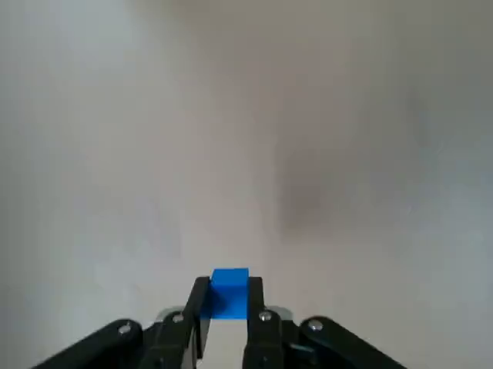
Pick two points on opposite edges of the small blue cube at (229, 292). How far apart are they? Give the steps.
Actual size ≈ 2.4 cm
Endpoints: (229, 268), (229, 319)
Size in pixels = 319 − 268 = 51 px
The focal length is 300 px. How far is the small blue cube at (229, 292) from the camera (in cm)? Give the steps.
Distance from the camera = focal length × actual size ÷ size in pixels = 300 × 2.4 ÷ 51 = 14.1 cm
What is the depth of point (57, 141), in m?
0.257
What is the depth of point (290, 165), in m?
0.248
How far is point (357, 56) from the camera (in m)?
0.241
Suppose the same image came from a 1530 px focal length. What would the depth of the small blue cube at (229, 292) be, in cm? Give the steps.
Distance from the camera = focal length × actual size ÷ size in pixels = 1530 × 2.4 ÷ 51 = 72.0 cm
